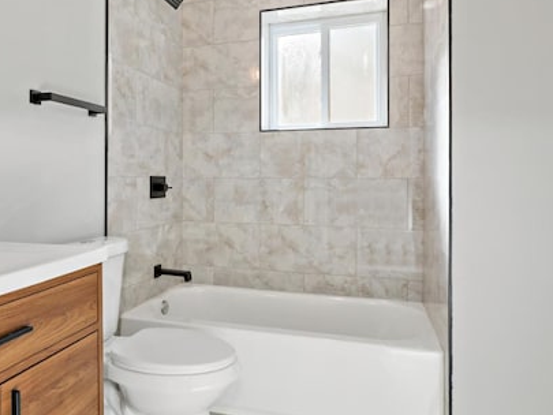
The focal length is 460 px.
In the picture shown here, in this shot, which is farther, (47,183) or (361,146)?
(361,146)

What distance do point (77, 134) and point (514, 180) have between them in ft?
5.75

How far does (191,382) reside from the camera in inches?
61.0

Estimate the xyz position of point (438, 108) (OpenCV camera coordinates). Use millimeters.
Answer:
(686, -427, 2015)

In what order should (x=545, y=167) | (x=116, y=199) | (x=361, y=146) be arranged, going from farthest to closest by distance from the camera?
(x=361, y=146), (x=116, y=199), (x=545, y=167)

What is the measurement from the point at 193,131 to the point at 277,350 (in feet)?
5.08

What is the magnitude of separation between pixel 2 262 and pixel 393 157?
2102mm

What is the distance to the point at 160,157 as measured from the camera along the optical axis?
265cm

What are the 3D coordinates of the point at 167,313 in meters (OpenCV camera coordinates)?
(-0.62, 0.59, 2.54)

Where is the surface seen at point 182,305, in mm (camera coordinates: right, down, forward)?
(-562, 574, 2676)

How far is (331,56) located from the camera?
2.98m

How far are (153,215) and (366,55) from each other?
66.0 inches

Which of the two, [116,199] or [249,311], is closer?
[116,199]

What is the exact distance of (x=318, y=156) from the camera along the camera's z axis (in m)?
2.77

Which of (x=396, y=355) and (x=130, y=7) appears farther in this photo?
(x=130, y=7)

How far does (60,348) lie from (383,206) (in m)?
2.00

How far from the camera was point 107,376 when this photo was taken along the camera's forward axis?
1651 mm

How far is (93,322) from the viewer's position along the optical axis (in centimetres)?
123

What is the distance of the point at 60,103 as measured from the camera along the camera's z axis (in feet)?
5.68

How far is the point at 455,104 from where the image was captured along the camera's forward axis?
177 cm

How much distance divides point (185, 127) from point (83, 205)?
45.1 inches

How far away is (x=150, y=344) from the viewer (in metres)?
1.72

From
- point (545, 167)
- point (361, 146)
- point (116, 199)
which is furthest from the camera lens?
point (361, 146)
